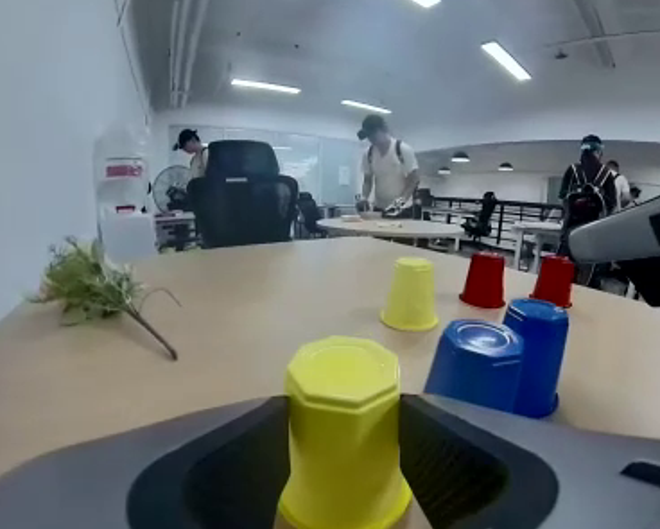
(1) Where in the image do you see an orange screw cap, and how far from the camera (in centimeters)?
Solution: Not in this picture.
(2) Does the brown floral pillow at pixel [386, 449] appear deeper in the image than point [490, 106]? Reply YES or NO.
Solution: Brown floral pillow not found.
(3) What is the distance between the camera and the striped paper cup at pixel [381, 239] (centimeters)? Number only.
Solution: Striped paper cup not visible.
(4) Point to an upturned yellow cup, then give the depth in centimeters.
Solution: [343, 433], 10 cm
